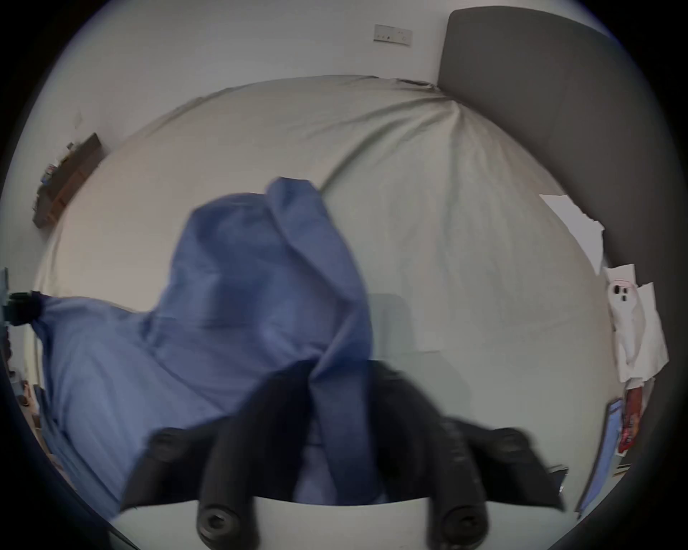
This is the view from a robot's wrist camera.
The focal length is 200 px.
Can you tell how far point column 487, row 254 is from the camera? 0.143 meters
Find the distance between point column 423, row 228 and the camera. 0.151 meters
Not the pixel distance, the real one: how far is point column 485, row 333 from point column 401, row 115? 0.360 meters
